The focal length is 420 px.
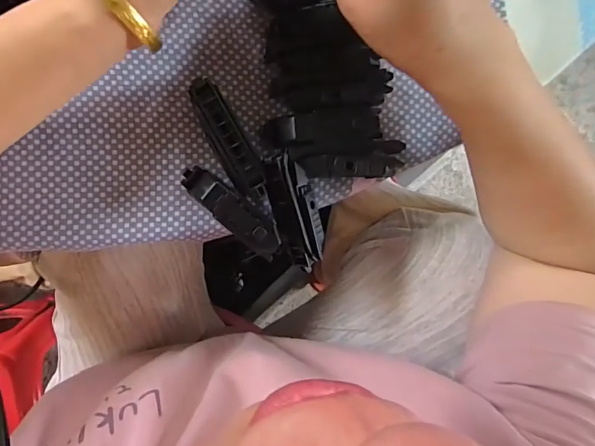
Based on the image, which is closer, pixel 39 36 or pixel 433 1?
pixel 39 36

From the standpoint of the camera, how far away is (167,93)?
25.9 centimetres

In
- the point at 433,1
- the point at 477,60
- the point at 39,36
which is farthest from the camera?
the point at 477,60

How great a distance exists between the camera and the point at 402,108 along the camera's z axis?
0.307 m

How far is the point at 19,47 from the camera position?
171mm

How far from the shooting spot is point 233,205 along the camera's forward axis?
25.5 cm

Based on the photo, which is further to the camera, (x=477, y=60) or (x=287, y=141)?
(x=287, y=141)

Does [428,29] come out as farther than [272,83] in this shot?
No

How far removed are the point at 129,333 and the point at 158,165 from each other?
16.9cm

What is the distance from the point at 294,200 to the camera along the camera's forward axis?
0.859ft

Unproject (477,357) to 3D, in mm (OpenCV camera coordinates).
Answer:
(112, 87, 296)

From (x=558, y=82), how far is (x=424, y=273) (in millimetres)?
1251

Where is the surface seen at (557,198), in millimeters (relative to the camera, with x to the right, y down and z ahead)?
(153, -15, 283)

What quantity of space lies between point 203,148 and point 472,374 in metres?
0.225

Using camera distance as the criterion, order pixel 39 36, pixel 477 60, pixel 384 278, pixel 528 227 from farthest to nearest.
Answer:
pixel 384 278 → pixel 528 227 → pixel 477 60 → pixel 39 36

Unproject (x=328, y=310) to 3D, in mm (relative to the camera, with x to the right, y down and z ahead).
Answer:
(28, 91, 454)

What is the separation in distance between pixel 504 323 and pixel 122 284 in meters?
0.270

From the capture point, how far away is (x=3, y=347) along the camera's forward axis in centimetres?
70.7

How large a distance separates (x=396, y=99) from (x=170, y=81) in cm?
15.6

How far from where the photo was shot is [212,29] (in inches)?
10.48

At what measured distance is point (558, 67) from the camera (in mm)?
347

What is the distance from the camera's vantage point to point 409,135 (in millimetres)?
309

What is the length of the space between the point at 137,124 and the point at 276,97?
94 mm
